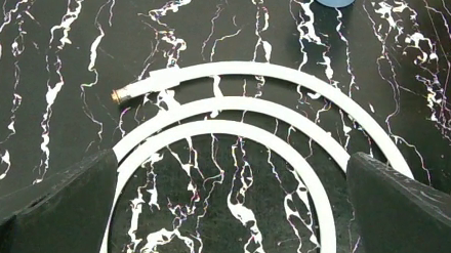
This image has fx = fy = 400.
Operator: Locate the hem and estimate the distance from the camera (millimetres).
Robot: This photo doesn't show any hem.
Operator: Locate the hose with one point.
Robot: <246, 69>
